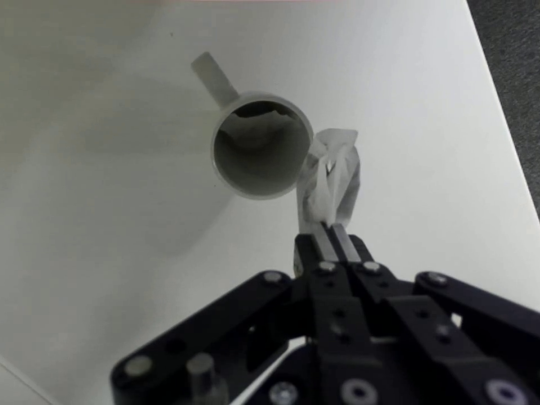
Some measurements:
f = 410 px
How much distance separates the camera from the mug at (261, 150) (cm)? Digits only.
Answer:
37.1
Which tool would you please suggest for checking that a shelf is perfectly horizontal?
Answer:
A spirit level
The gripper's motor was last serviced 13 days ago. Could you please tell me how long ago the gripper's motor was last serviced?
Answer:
The gripper's motor was last serviced 13 days ago.
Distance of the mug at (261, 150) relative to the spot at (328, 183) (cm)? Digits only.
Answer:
20.5
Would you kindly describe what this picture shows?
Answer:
A black gripper with its fingertips together is at a crumpled white piece of thin material, next to a pale mug with some similar white material inside, on a smooth pale surface.
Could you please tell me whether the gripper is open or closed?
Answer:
The gripper's fingers are closed.
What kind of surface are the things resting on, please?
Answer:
They are on a smooth, pale surface that looks like a tabletop.
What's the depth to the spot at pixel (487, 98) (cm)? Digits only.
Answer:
39.3
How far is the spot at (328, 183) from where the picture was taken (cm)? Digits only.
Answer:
17.2
